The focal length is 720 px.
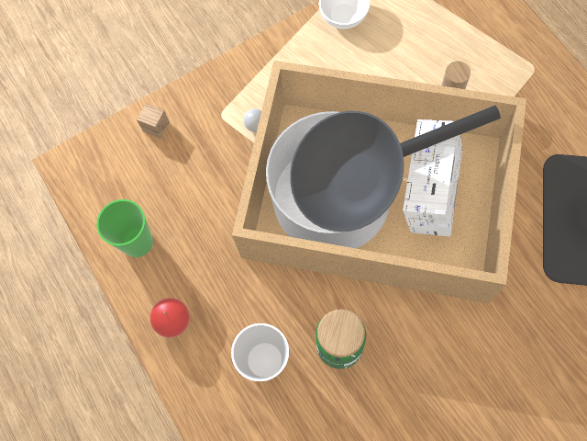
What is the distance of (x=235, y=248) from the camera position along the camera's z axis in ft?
3.862

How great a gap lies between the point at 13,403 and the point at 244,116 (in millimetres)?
1097

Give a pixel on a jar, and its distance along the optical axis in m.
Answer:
[340, 339], 1.004 m

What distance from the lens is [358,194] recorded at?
109.0cm

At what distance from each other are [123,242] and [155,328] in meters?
0.172

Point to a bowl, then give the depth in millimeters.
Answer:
(347,171), 1104 millimeters

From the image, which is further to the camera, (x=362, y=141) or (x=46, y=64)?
(x=46, y=64)

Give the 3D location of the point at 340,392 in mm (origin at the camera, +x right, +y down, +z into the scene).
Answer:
(72, 262, 1094)

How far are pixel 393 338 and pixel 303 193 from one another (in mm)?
266

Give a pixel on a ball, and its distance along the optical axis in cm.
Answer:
(252, 119), 121.0 cm

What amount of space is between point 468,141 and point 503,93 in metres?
0.116

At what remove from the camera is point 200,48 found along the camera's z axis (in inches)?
85.22

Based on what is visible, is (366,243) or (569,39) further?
(569,39)

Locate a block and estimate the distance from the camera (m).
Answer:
[153,120], 1.211 m

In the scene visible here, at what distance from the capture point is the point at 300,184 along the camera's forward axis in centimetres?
110.6

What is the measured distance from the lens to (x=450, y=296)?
1132mm

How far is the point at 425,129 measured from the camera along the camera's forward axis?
3.671ft

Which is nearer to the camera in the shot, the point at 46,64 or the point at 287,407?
the point at 287,407

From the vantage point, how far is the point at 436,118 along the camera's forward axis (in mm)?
1195

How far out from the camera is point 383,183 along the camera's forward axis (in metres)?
1.073

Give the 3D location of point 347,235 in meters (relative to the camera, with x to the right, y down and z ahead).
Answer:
(0.080, 0.023, 1.074)
